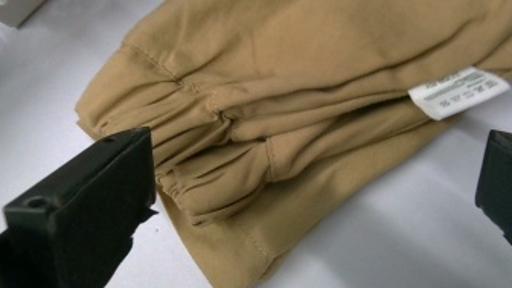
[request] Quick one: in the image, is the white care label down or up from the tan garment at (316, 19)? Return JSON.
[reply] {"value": "down"}
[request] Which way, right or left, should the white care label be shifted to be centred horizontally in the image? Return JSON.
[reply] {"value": "left"}
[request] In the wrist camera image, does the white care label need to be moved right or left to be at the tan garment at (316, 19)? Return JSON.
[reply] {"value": "left"}
